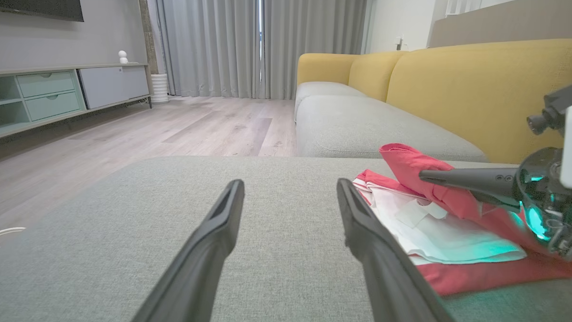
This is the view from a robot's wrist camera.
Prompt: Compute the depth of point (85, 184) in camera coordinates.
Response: Its depth is about 1.09 m.

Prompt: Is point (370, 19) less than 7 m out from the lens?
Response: yes

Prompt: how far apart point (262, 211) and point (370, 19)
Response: I'd say 3.47 m.

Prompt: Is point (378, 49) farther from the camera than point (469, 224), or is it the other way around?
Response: Point (378, 49) sits farther back.

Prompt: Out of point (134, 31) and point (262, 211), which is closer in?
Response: Going with point (262, 211).

